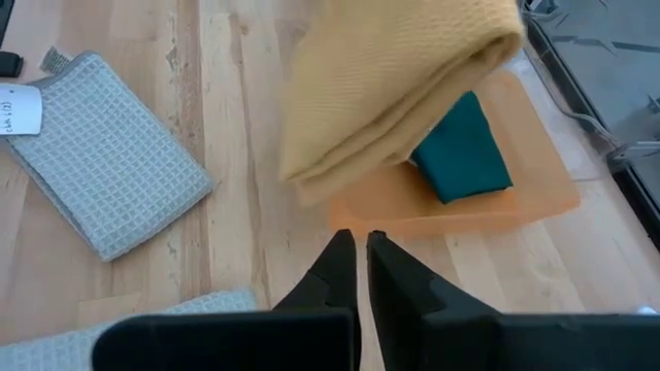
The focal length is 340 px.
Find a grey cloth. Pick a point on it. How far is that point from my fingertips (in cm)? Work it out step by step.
Where the fingertips would meet: pixel (366, 242), depth ≈ 10.9 cm
Grey cloth: pixel (120, 178), depth ≈ 27.9 cm
Ahead = object depth − fingertip depth = 27.9 − 10.9 = 17.0 cm
Right of the fingertips ≈ -19.0 cm
Down from the fingertips ≈ -2.4 cm
Straight-line distance = √(ahead² + right² + down²) = √(17.0² + (-19.0)² + (-2.4)²) = 25.6 cm
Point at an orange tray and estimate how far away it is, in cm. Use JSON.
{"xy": [388, 202], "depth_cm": 35.6}
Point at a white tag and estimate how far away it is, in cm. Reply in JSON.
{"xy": [22, 108], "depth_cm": 27.9}
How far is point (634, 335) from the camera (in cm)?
3.6
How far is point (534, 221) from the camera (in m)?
0.395
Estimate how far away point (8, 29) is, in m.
0.338
